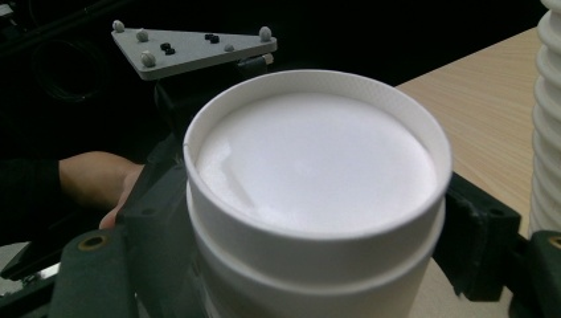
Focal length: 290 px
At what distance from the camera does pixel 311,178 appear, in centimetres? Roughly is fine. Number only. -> 7
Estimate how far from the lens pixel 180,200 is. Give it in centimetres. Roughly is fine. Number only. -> 7
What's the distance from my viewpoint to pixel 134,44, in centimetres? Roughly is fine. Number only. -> 14
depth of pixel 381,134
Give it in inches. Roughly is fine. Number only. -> 3
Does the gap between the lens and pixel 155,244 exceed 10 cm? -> No
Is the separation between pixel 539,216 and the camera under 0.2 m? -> Yes
